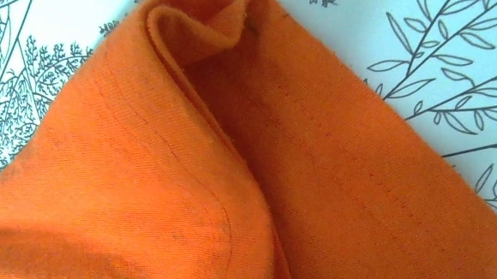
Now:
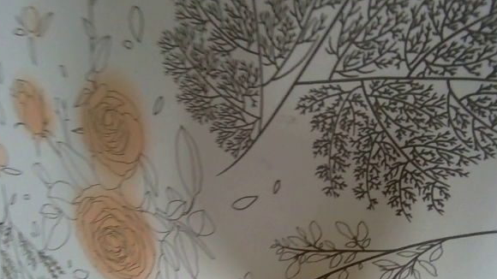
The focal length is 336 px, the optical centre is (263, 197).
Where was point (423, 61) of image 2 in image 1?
out of view
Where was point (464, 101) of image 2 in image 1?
out of view
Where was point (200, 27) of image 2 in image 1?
out of view
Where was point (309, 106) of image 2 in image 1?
out of view
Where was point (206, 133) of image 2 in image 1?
out of view
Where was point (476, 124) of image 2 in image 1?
out of view
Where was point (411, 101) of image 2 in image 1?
out of view
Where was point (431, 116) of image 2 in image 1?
out of view
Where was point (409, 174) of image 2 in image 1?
out of view
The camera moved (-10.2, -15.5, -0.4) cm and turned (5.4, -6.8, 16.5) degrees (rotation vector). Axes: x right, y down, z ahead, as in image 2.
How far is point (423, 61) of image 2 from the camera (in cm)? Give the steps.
Same point in image 1: out of view, so can't triangulate
Depth by eye ~ 6.6 cm
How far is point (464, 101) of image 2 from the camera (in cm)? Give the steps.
Same point in image 1: out of view, so can't triangulate
Depth by eye ~ 6.5 cm
